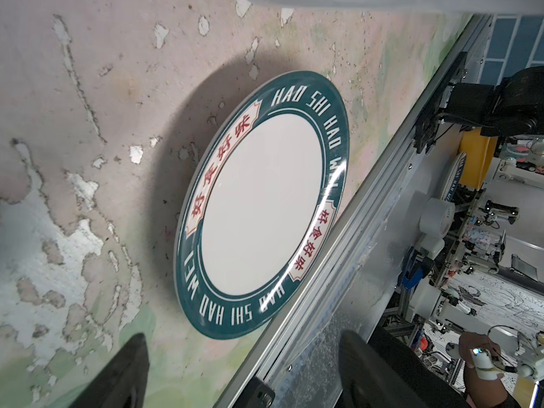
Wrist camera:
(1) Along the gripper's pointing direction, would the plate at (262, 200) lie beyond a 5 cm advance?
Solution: Yes.
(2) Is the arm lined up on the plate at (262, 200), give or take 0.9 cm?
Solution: No.
